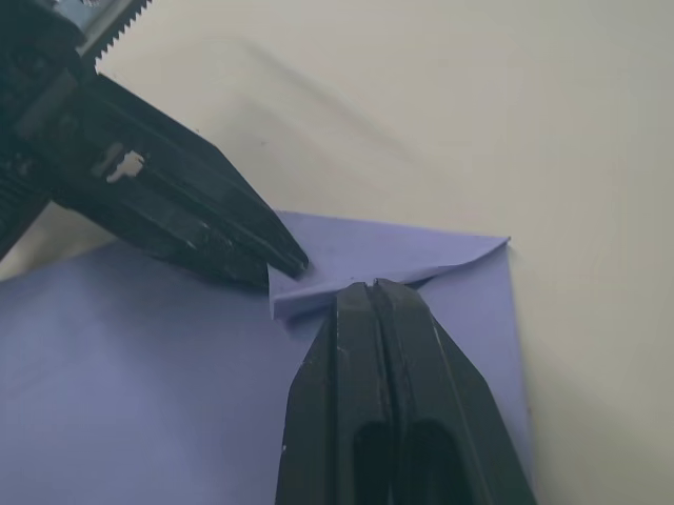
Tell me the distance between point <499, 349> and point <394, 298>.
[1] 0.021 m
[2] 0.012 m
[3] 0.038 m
[3]
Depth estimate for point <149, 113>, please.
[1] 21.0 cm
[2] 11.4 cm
[2]
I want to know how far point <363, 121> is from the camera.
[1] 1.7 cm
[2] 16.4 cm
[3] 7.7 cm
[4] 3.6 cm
[2]
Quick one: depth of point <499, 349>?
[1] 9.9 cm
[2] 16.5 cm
[1]
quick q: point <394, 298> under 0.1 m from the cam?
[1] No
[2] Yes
[2]
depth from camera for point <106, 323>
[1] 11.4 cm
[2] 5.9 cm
[1]
